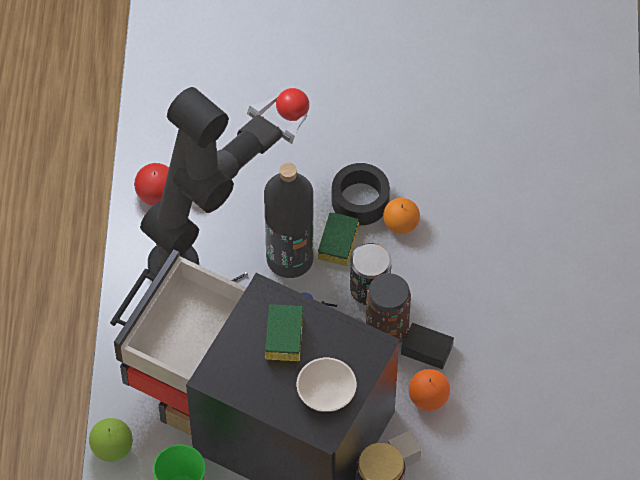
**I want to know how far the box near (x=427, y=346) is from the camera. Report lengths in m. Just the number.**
4.41

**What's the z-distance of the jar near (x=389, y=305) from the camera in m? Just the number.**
4.33

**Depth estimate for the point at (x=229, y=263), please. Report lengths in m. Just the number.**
4.53

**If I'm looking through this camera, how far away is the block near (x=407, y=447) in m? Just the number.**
4.30

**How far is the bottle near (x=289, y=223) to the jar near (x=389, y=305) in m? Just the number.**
0.23

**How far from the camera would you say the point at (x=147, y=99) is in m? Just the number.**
4.71

